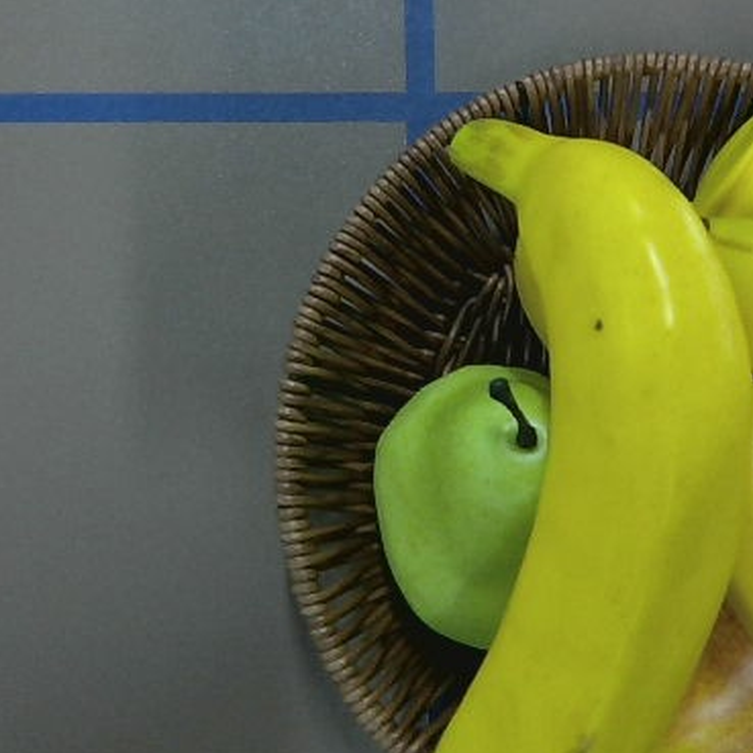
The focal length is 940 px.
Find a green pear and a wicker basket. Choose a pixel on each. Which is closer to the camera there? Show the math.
Green pear: at (460, 454), depth: about 22.1 cm
Wicker basket: at (411, 300), depth: about 28.8 cm
Comparison: 22.1 < 28.8
Closer: green pear
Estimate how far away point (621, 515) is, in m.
0.186
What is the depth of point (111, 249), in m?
0.305
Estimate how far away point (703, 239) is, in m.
0.201
